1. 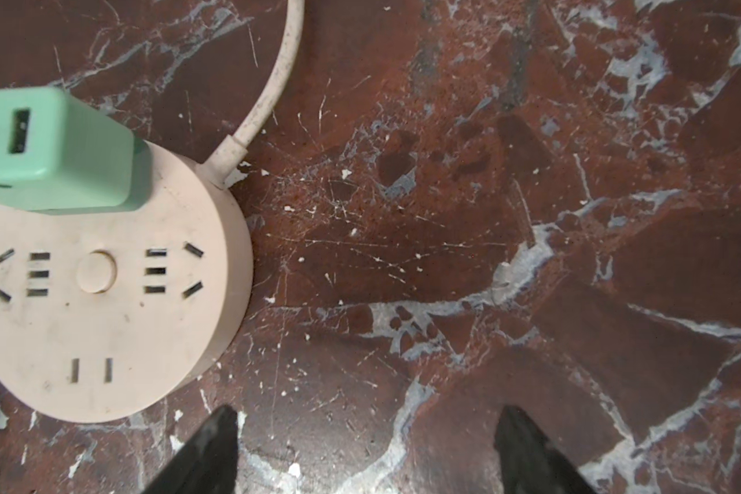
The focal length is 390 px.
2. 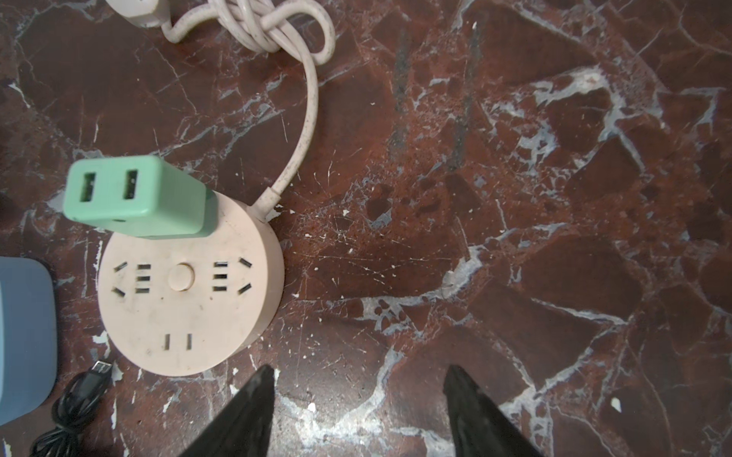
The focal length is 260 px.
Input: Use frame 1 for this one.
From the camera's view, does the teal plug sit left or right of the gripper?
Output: Left.
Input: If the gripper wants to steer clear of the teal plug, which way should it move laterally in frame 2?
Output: Right.
